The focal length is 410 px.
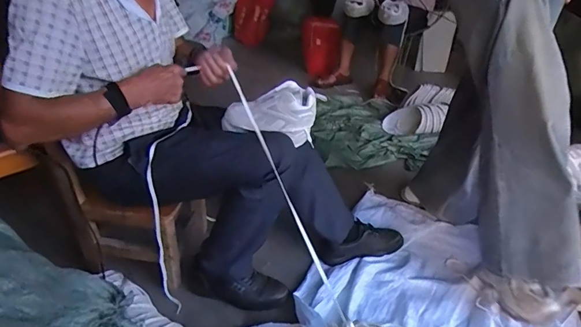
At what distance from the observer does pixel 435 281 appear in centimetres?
126.3

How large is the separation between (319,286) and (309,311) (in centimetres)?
10.6

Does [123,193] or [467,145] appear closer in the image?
[123,193]

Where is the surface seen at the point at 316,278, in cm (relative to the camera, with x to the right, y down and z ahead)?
(7.8, 34.8, 123.7)

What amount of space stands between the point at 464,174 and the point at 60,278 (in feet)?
3.933

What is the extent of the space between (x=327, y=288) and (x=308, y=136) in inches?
17.92

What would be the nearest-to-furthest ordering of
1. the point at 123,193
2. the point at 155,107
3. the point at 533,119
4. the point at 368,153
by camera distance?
the point at 533,119 < the point at 155,107 < the point at 123,193 < the point at 368,153

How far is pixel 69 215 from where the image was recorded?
129.4 cm

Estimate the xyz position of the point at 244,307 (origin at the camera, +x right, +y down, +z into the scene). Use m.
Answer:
(-0.135, 0.423, 1.207)

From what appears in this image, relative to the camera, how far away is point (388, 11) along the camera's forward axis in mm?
2600

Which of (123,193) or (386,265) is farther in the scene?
(386,265)

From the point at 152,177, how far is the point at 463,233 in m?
1.046

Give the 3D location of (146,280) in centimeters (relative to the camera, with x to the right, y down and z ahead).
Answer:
(-45.8, 37.3, 130.7)

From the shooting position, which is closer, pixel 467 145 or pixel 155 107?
pixel 155 107

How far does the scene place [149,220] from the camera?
4.036 ft

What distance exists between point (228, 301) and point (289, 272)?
0.232 metres

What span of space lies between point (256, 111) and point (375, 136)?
1.285 metres

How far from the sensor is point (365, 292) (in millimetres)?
1228

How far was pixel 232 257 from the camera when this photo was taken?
3.821 feet

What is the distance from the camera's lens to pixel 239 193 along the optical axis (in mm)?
1021

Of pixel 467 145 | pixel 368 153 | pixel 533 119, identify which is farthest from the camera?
pixel 368 153

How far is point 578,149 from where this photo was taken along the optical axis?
5.704 feet

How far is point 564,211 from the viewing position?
0.939 metres
